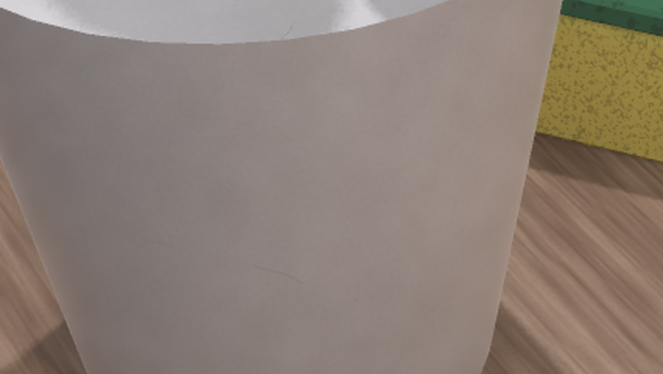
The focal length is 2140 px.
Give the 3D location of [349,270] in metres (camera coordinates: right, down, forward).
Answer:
(0.003, 0.014, 0.360)

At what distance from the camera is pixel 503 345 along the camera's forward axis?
0.422m

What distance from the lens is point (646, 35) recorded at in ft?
1.479

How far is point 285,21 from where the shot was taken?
32.6 centimetres

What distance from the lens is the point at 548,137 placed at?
47.9cm

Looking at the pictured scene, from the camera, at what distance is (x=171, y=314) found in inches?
14.54

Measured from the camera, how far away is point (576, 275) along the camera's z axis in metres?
0.439

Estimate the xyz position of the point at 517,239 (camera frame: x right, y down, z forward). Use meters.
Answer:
(0.039, 0.011, 0.450)

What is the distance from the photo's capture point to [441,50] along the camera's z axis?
0.335 meters

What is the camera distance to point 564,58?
0.463 m

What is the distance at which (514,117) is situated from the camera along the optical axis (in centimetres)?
36.4
